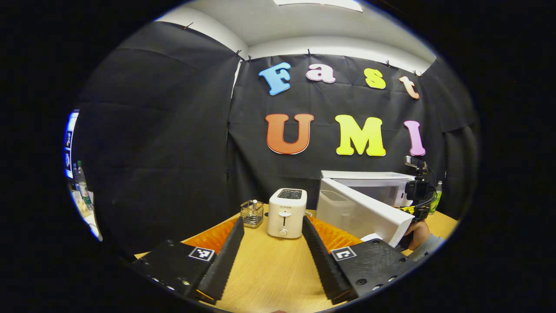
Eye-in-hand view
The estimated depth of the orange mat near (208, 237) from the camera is 9 centimetres.
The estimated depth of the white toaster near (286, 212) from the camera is 38 centimetres.
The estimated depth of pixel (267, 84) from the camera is 87 centimetres.
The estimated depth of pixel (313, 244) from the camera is 9 centimetres.
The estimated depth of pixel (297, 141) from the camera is 80 centimetres.
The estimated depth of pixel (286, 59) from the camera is 85 centimetres.
